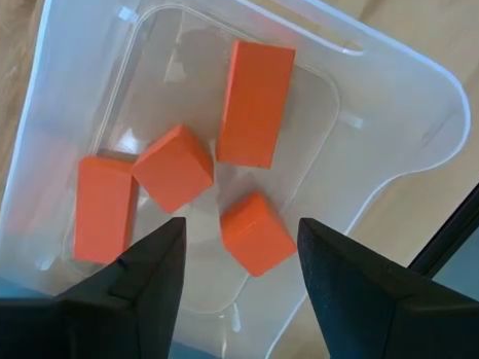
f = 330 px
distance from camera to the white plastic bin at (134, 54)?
roughly 17.3 centimetres
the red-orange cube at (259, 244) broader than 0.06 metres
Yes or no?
no
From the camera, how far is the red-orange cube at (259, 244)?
roughly 17.7 centimetres
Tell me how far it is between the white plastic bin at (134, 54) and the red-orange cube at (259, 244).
roughly 12.0 centimetres
